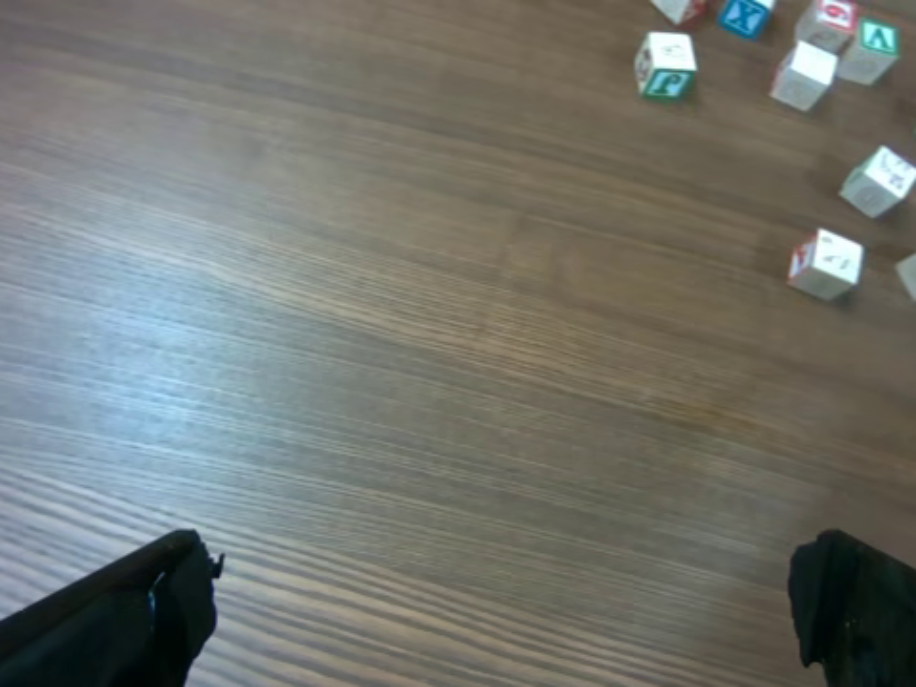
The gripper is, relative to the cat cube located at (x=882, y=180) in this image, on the left.
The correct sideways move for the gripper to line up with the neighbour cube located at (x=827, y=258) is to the right.
